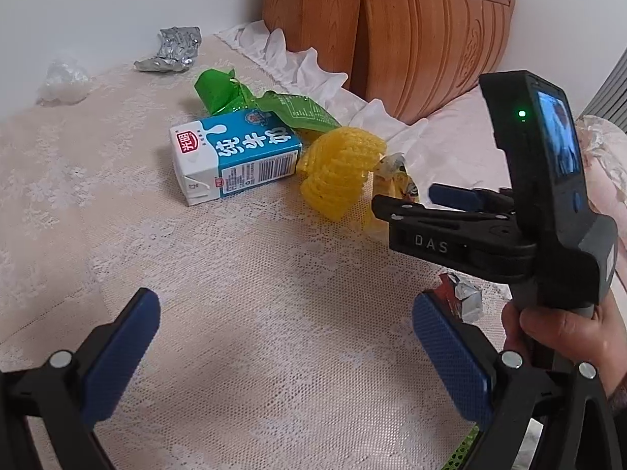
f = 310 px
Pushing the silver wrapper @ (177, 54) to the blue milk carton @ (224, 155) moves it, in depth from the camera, closer
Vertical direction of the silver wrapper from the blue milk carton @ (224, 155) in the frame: up
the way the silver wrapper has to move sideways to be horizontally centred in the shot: right.
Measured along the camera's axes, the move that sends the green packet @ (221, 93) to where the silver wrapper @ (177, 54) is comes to 0.091 m to the left, 0.105 m up and 0.094 m forward.
